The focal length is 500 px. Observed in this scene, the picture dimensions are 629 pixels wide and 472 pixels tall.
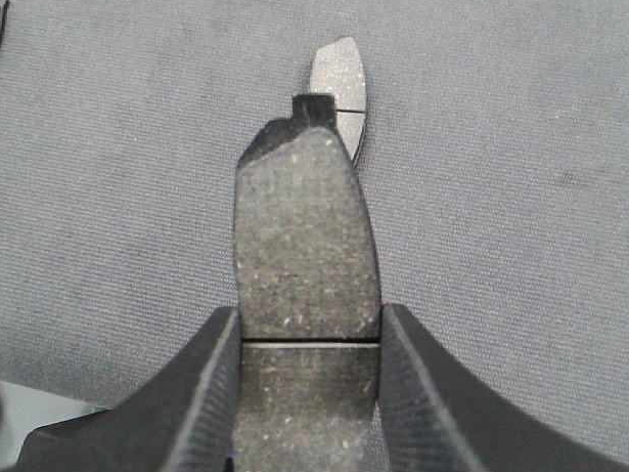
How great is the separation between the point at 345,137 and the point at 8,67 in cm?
23.0

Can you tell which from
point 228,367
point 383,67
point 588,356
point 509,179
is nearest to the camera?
point 228,367

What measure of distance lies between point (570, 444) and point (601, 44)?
0.994ft

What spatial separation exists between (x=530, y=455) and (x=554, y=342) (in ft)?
0.712

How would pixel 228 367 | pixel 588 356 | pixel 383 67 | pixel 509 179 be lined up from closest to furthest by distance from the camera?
pixel 228 367, pixel 588 356, pixel 509 179, pixel 383 67

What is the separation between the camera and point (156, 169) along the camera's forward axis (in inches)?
11.83

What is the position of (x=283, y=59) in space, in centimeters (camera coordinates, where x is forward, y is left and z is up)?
(31.3, 1.9, 11.0)

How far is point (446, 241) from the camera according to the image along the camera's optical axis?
0.277m

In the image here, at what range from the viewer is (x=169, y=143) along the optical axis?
11.97 inches

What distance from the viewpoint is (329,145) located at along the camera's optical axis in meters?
0.115

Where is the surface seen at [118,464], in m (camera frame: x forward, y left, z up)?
(0.064, 0.024, -0.028)

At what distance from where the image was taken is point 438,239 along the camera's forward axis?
0.277 m

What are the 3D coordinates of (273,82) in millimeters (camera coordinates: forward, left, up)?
(309, 25, 95)

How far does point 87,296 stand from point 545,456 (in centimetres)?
26.9

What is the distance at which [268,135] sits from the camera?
0.119m

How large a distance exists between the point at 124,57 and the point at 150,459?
31.3cm

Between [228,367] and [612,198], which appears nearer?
[228,367]

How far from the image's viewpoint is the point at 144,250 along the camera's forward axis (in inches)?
11.36

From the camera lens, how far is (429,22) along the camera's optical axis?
12.31 inches

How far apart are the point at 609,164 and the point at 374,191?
0.128 metres

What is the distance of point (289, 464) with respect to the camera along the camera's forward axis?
121 millimetres

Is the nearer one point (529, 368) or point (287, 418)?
point (287, 418)

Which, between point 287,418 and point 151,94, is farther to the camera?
point 151,94
